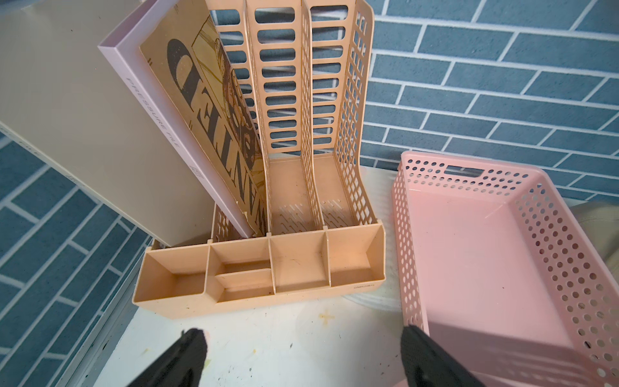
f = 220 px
In this picture, how far from the camera is point (x=286, y=141)? Report lengths in inches. Return JSON.
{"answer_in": 19.4}
Guess how far point (x=420, y=158) is from the lens. Report lengths in inches. Return JSON.
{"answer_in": 16.1}
Quick one: depth of point (x=188, y=202)? Report lengths in inches. Return JSON.
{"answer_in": 12.9}
From where this photo was taken, how far away is point (x=474, y=298)? Report lengths in inches. Return JSON.
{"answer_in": 13.5}
is the camera less than 26 inches away from point (x=226, y=352)
Return JSON.
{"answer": true}
Need depth of point (x=158, y=322) from the camera. Report lengths in inches. Return JSON.
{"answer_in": 12.7}
Point (x=229, y=183): less than 16 inches from camera? Return JSON.
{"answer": true}
